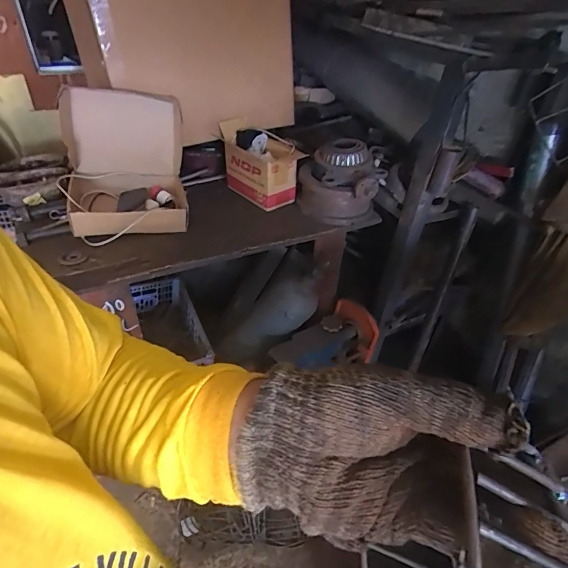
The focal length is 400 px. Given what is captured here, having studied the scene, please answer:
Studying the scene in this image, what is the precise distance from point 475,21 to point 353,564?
4.810 ft

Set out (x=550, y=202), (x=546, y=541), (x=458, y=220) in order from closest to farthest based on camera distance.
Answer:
(x=546, y=541)
(x=550, y=202)
(x=458, y=220)

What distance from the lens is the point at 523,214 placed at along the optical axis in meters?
1.103

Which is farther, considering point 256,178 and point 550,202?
point 256,178

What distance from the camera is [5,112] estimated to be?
4.757 feet

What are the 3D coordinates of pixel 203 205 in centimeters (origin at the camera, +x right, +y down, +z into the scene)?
(-27.7, -26.9, 136.7)

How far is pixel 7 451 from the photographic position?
0.595ft

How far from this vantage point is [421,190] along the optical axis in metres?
1.029

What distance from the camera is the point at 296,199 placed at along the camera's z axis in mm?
1175

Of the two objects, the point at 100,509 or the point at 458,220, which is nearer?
the point at 100,509

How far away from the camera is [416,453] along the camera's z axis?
212mm

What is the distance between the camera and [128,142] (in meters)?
1.089

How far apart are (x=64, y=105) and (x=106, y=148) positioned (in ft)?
0.498

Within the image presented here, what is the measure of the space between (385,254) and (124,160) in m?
0.949

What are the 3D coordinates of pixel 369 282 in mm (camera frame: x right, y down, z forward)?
(350, -7, 1636)

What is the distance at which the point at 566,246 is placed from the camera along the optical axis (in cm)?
100.5

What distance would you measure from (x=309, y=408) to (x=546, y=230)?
106.7 cm

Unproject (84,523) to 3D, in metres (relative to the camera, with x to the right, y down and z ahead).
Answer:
(-0.104, 0.125, 0.208)

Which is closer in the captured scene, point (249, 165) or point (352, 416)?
point (352, 416)

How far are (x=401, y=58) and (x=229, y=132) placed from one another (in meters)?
0.674

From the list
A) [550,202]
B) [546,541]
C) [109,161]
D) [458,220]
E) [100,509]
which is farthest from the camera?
[458,220]

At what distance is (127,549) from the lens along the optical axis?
23.2 centimetres

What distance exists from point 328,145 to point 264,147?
0.182 metres
